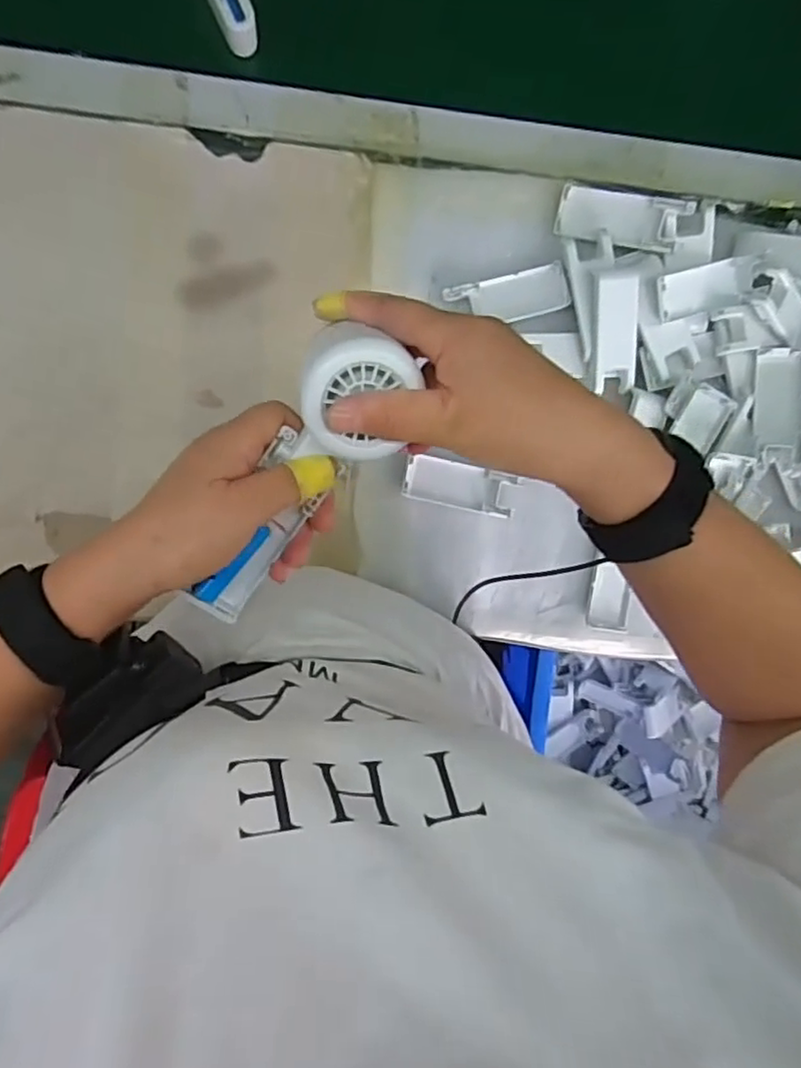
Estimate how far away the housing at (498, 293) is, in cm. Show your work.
Endpoints: (446, 303), (565, 275)
Physical size: about 10.4 cm
Size in the image = sqrt((565 - 446)^2 + (303 - 275)^2) = 122 px
Focal length: about 660 px
Distance from the camera = focal length * physical size / size in the image = 660 * 10.4 / 122 = 56.3 cm
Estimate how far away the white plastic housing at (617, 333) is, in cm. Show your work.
Endpoints: (625, 272), (620, 393)
Physical size: about 10.3 cm
Size in the image = sqrt((625 - 620)^2 + (393 - 272)^2) = 121 px
Distance from the camera = focal length * physical size / size in the image = 660 * 10.3 / 121 = 56.2 cm
